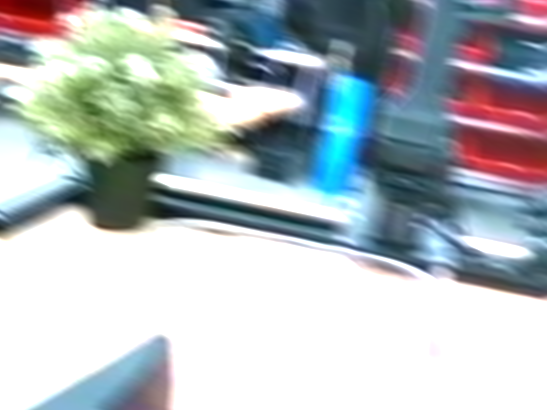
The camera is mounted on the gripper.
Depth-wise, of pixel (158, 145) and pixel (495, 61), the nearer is pixel (158, 145).
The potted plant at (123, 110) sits 67 centimetres from the camera.
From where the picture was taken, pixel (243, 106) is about 210 centimetres away.
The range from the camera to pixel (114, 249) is 69 centimetres.
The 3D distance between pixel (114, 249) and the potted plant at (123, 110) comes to 13 centimetres.
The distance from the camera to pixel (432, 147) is 70 centimetres.
